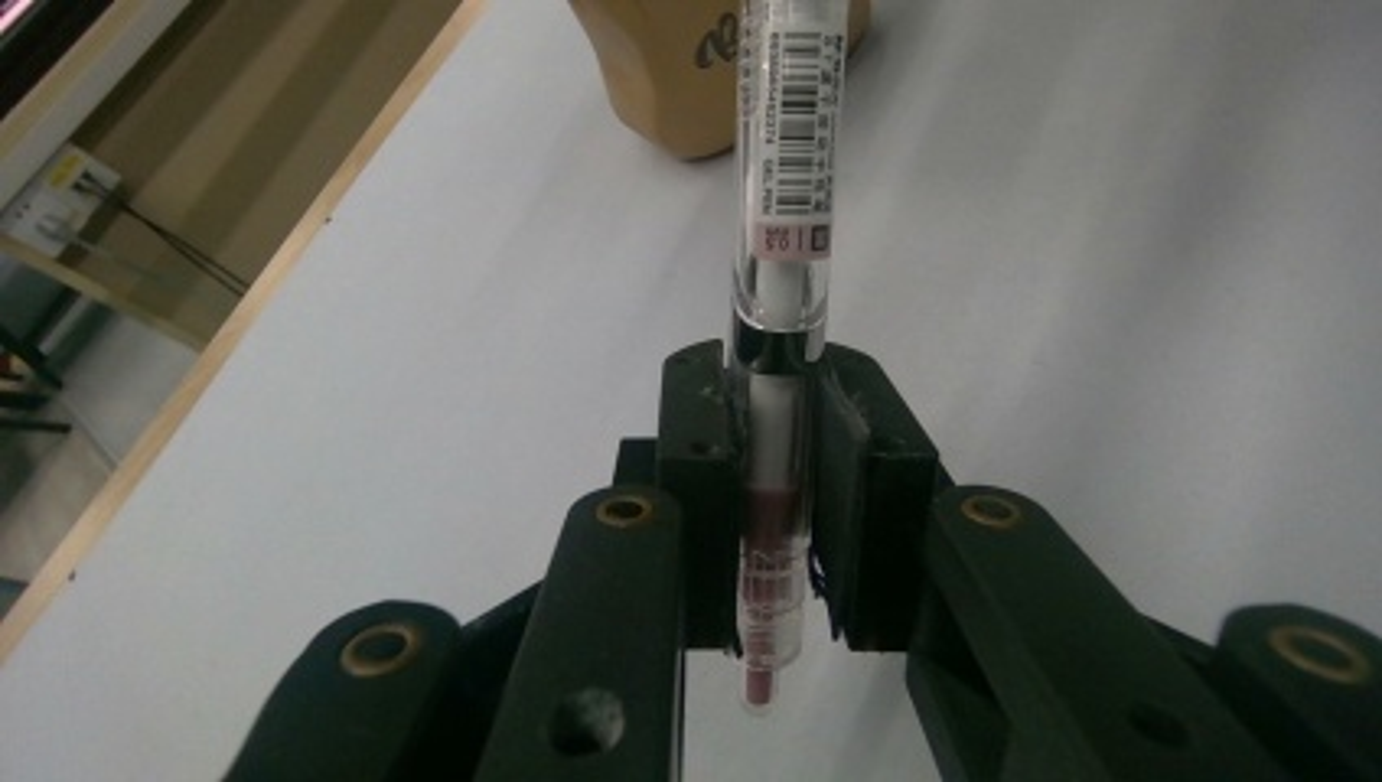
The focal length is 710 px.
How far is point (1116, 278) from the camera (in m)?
0.137
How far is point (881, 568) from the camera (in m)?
0.079
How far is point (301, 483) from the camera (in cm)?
25.6
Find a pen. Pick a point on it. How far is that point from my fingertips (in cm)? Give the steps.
Where the fingertips would meet: pixel (754, 403), depth ~ 11.2 cm
Pen: pixel (783, 53), depth ~ 7.6 cm
Forward = object depth - fingertip depth = 7.6 - 11.2 = -3.6 cm
Right of the fingertips ~ 0.0 cm
Down from the fingertips ~ -3.9 cm
Straight-line distance = sqrt(forward**2 + right**2 + down**2) = sqrt((-3.6)**2 + 0.0**2 + (-3.9)**2) = 5.3 cm
